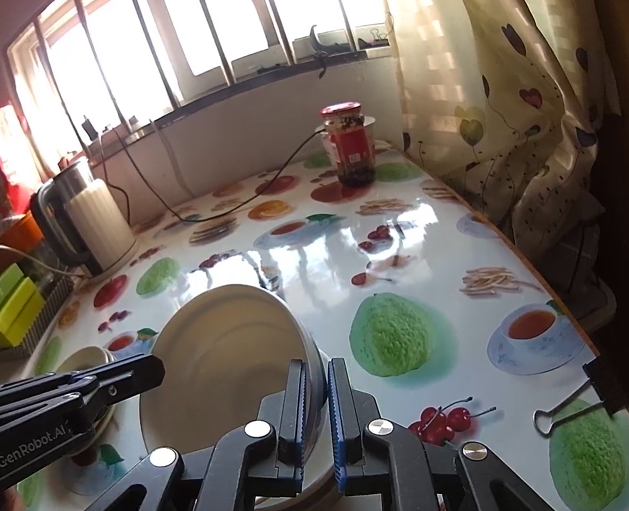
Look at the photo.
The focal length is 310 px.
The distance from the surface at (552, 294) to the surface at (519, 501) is 25.9 cm.
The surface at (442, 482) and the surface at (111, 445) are 31.2 cm apart.
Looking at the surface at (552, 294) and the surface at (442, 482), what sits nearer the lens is the surface at (442, 482).
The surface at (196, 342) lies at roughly 15.7 cm from the camera.
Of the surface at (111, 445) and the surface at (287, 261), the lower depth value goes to the surface at (111, 445).
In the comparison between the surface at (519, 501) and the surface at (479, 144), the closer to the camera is the surface at (519, 501).
